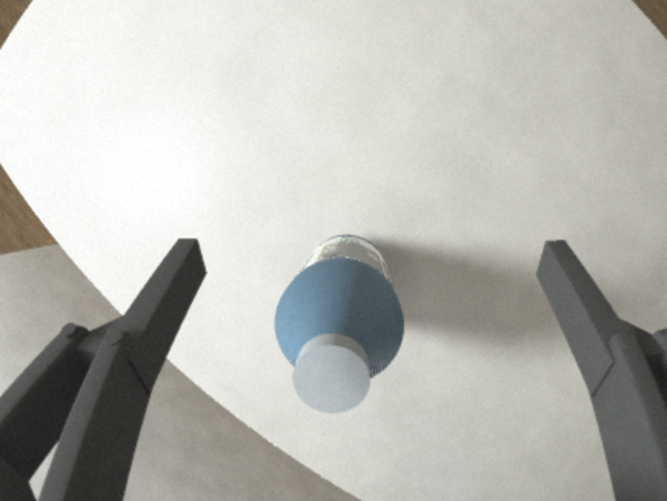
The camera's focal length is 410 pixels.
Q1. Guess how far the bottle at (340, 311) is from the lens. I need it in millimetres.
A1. 182

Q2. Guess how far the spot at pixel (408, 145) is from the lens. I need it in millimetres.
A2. 340

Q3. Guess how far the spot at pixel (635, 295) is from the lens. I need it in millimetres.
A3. 345

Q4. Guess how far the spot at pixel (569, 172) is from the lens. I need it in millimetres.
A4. 333

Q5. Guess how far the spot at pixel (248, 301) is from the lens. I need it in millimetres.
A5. 369

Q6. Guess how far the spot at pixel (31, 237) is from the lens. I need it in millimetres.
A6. 1080

